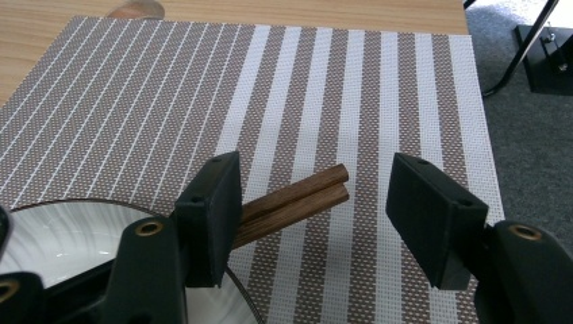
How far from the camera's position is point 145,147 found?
0.170 meters

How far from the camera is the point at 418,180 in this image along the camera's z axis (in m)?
0.083

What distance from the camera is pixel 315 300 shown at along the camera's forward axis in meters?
0.128

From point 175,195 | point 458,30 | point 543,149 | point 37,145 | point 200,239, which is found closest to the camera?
point 200,239

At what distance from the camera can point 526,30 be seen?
3.207 feet

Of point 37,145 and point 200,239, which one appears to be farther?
point 37,145

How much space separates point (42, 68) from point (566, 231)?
1.001 meters

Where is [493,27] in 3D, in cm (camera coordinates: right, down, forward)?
(72.1, -46.6, 101.1)

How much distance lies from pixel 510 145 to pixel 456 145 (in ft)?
2.753

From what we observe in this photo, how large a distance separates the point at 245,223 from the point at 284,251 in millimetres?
45

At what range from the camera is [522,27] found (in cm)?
99.0

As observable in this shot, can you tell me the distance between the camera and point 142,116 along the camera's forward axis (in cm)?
18.0

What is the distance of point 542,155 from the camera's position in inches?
31.02

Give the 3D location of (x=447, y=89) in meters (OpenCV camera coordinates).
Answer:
(0.098, -0.044, 0.178)

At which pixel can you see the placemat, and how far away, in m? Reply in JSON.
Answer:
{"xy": [325, 87], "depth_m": 0.184}

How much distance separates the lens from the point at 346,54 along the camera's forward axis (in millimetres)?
196

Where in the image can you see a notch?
(135,8)

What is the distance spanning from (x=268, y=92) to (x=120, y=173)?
0.319 ft

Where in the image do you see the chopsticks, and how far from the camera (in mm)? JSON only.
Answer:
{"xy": [297, 203], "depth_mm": 97}

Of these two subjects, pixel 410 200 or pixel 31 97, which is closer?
pixel 410 200
